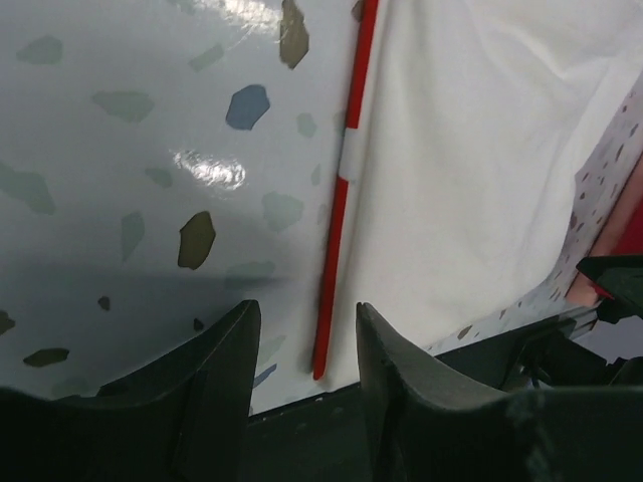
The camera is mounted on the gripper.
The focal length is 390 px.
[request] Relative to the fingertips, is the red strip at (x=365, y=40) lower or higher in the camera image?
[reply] In the camera image, the red strip at (x=365, y=40) appears higher than the fingertips.
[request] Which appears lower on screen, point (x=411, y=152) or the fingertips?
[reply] In the image, the fingertips appear lower than point (x=411, y=152).
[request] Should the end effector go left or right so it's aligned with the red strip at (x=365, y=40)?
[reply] Right, that's it.
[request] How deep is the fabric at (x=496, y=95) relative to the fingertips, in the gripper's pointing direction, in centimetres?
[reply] About 10.6 centimetres.
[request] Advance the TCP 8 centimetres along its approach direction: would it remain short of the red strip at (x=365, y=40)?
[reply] no
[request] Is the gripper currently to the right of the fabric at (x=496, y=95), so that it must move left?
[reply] no
